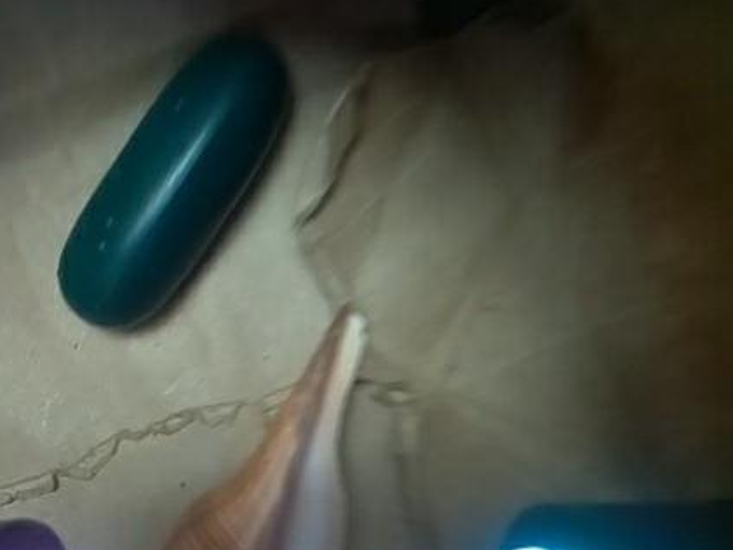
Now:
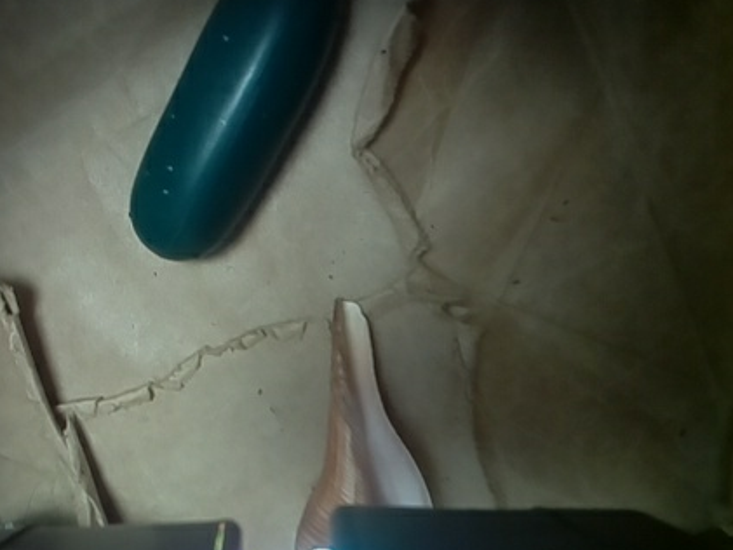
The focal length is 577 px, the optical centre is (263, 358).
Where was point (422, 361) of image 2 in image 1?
[360, 451]
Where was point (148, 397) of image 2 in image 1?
[51, 487]
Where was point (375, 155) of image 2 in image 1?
[317, 227]
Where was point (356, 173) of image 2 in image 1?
[296, 254]
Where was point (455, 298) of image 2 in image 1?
[395, 382]
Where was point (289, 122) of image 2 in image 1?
[234, 194]
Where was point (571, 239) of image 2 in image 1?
[503, 329]
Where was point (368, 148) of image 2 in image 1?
[310, 220]
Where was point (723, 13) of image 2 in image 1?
[633, 114]
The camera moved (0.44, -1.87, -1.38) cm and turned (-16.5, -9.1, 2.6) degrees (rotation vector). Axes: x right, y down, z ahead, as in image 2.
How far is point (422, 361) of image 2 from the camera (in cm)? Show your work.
In image 1: (360, 451)
Lens distortion: small
Without the rotation = (360, 451) rotated by (16.5, 9.1, -2.6) degrees = (458, 277)
Parallax in y = 277 - 361 = -84 px
Pixels from centre = 277 - 358 = -81 px
Depth = (focal length * move down - pixels from centre * move ahead) / parallax = (577 * (-1.87) - (-81) * (-1.38)) / (-84) = (-1078.99 - 111.78) / (-84) = -1190.77 / (-84) = 14.2 cm
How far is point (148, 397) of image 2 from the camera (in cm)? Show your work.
In image 1: (51, 487)
Lens distortion: small
Without the rotation = (51, 487) rotated by (16.5, 9.1, -2.6) degrees = (156, 323)
Parallax in y = 323 - 397 = -74 px
Pixels from centre = 323 - 358 = -35 px
Depth = (focal length * move down - pixels from centre * move ahead) / parallax = (577 * (-1.87) - (-35) * (-1.38)) / (-74) = (-1078.99 - 48.3) / (-74) = -1127.29 / (-74) = 15.2 cm
